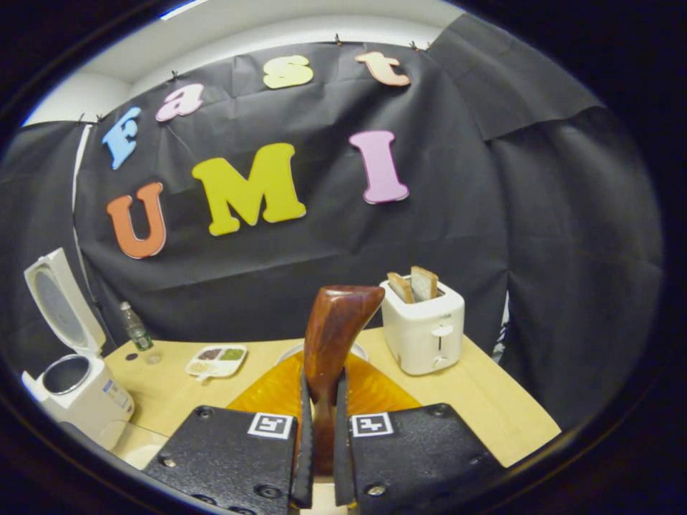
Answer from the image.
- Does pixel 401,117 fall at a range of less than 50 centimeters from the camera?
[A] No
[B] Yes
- A
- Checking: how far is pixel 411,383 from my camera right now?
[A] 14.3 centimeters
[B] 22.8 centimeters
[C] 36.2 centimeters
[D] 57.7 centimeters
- C
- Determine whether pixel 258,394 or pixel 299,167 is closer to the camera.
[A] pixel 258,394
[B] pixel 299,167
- A
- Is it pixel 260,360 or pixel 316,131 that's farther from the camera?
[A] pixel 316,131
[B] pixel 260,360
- A
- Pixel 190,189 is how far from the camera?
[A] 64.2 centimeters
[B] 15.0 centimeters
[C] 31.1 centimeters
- A
